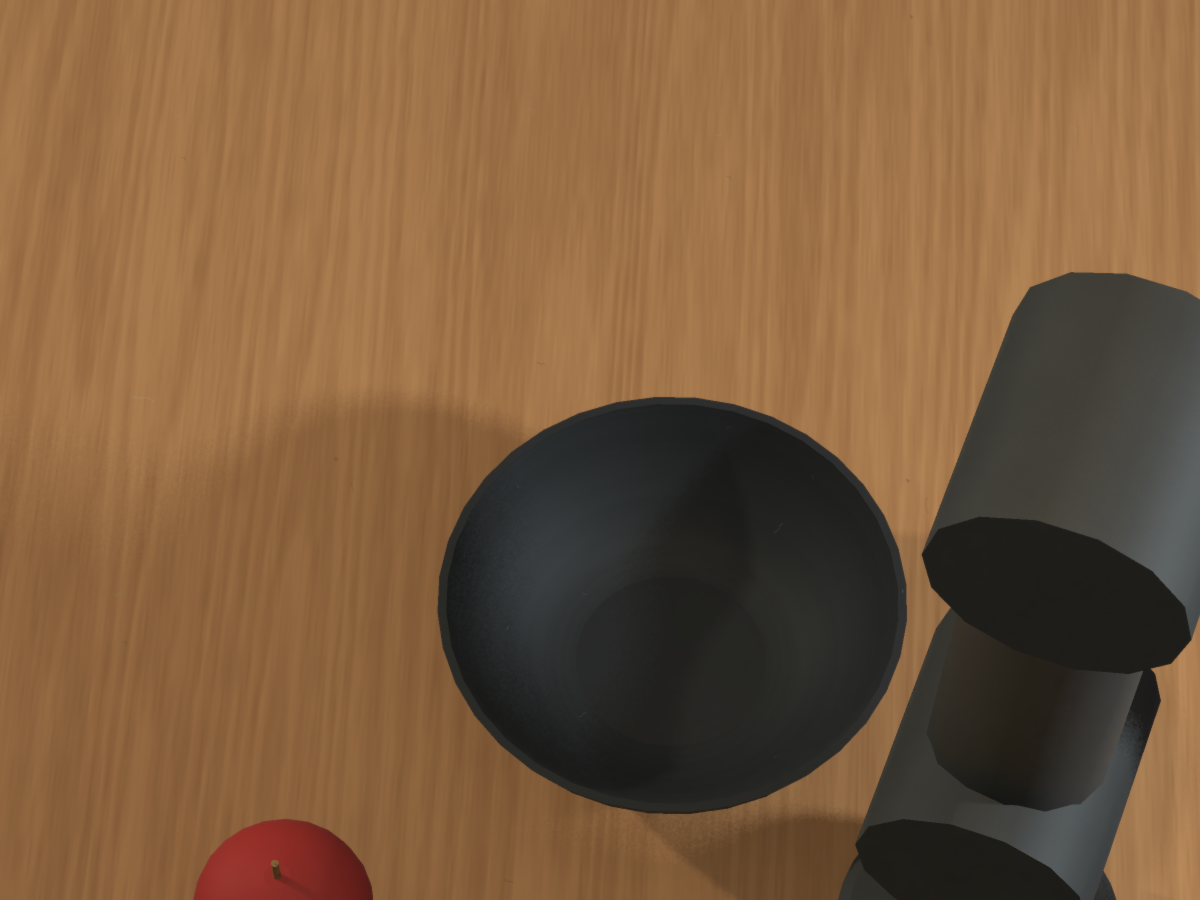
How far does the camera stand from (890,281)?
147.0 cm

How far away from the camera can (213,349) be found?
1.456 metres

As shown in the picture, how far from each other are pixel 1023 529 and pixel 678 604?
413 mm

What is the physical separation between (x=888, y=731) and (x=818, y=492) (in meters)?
0.088

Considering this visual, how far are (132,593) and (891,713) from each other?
0.902 ft

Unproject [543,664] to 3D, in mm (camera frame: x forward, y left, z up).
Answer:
(1382, 20, -76)

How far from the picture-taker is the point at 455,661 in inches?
52.50

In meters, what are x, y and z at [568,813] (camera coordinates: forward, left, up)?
(1.360, 0.011, -0.126)

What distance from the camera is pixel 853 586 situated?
4.506 feet

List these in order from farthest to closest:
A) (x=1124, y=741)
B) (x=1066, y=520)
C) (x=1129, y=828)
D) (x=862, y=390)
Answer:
1. (x=862, y=390)
2. (x=1129, y=828)
3. (x=1124, y=741)
4. (x=1066, y=520)

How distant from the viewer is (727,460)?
1.395 metres

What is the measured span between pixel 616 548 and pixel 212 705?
0.155 m

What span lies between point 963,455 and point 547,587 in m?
0.386

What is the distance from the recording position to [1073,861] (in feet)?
3.808

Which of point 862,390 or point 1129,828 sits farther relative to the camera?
point 862,390

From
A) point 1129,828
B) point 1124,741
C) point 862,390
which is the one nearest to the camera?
point 1124,741

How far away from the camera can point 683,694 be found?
1.379 metres

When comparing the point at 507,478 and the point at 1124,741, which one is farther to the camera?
the point at 507,478

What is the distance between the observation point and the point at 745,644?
4.556 feet

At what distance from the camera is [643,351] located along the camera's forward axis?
1.455m

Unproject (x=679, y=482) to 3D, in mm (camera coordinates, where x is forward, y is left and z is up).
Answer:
(1401, -28, -12)

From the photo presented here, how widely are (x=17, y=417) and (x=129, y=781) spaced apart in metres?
0.156
